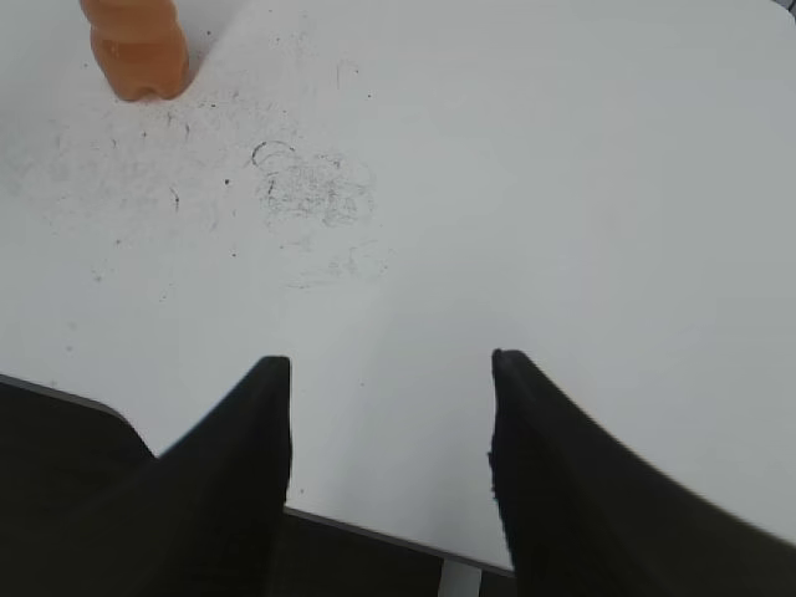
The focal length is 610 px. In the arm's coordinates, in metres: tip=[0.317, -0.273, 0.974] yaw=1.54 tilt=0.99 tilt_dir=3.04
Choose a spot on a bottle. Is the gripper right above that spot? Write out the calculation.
Bottle: pixel (139, 46)
Spot straight below the gripper: (341, 563)
Gap right in the image ≈ -0.140 m
Gap up in the image ≈ 0.289 m
Image right, in the arm's axes = (cos(yaw), sin(yaw)) = (cos(1.54), sin(1.54)) = (0.031, 1.000)
Image up, in the arm's axes = (-sin(yaw), cos(yaw)) = (-1.000, 0.031)
Move = gap right × image right + gap up × image up = -0.140 × (0.031, 1.000) + 0.289 × (-1.000, 0.031) = (-0.293, -0.131) m
Target = tip + move = (0.317, -0.273) + (-0.293, -0.131) = (0.024, -0.404) m
Distance to move = √((-0.293)² + (-0.131)²) = 0.321 m
Lined up (within 0.02 m)? 0.321 ≥ 0.02, so no
